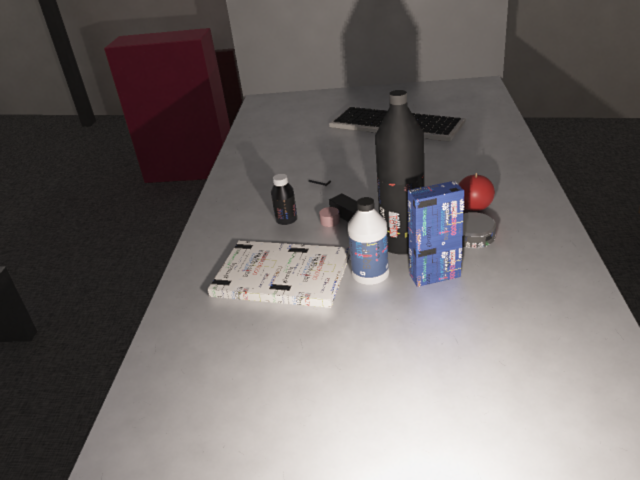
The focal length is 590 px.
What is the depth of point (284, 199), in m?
1.258
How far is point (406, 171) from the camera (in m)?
1.057
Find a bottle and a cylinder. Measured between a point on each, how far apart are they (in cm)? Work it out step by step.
Bottle: at (283, 200), depth ≈ 125.8 cm
Cylinder: at (329, 217), depth ≈ 125.4 cm
Difference in the image plane ≈ 10.4 cm
Depth difference = 125.8 - 125.4 = 0.4 cm
Straight-line distance = √(difference in the image plane² + depth difference²) = √(10.4² + 0.4²) = 10.4 cm
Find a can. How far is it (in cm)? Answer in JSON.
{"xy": [477, 230], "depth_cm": 113.8}
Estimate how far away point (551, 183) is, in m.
1.323
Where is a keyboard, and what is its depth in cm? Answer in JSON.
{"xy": [374, 117], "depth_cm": 169.2}
